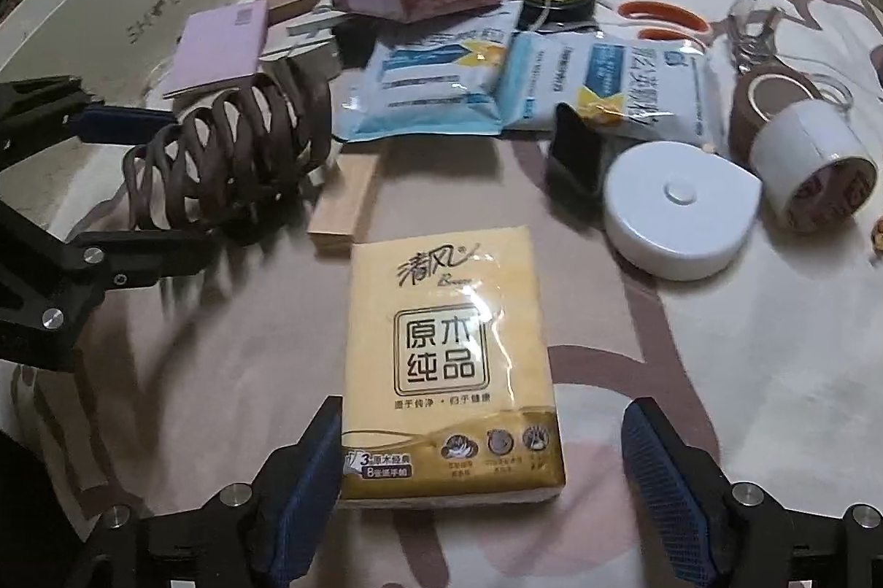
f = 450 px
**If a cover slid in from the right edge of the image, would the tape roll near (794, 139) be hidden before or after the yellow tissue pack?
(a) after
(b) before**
b

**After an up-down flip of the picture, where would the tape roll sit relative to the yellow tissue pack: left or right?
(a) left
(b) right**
b

